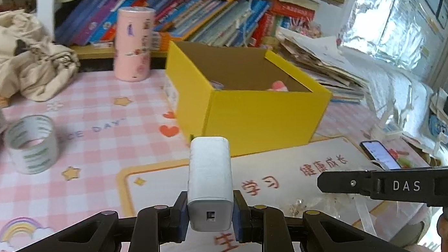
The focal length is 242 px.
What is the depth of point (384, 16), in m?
1.209
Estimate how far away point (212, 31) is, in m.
0.682
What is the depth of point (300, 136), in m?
0.423
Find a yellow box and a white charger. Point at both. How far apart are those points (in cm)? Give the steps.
Yellow box: at (254, 109), depth ~ 33.1 cm
White charger: at (209, 183), depth ~ 12.5 cm
Difference in the image plane ~ 8.7 cm
Depth difference = 33.1 - 12.5 = 20.6 cm
Total distance = sqrt(difference in the image plane**2 + depth difference**2) = sqrt(8.7**2 + 20.6**2) = 22.4 cm
